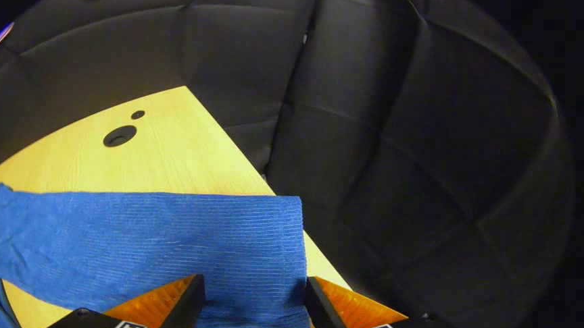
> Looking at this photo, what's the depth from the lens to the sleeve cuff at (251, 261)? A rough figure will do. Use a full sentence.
The sleeve cuff at (251, 261) has a depth from the camera of 5 inches.
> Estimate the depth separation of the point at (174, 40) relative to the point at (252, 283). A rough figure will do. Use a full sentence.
The difference in camera distance, the point at (174, 40) minus the point at (252, 283), is 7 inches.
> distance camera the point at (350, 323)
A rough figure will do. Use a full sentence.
From the look of it, the point at (350, 323) is 3 inches from the camera.
